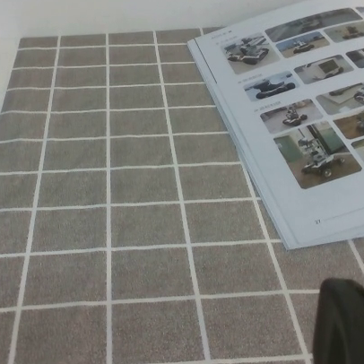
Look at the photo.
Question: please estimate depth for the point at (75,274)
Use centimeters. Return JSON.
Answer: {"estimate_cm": 32.0}

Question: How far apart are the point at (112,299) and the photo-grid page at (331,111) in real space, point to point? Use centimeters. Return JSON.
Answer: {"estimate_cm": 22.2}

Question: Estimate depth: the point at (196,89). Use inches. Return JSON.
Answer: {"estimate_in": 19.0}

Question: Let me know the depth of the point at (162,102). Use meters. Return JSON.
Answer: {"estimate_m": 0.465}

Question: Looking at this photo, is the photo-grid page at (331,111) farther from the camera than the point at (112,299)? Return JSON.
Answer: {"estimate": true}

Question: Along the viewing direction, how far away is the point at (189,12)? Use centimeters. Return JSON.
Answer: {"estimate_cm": 56.7}

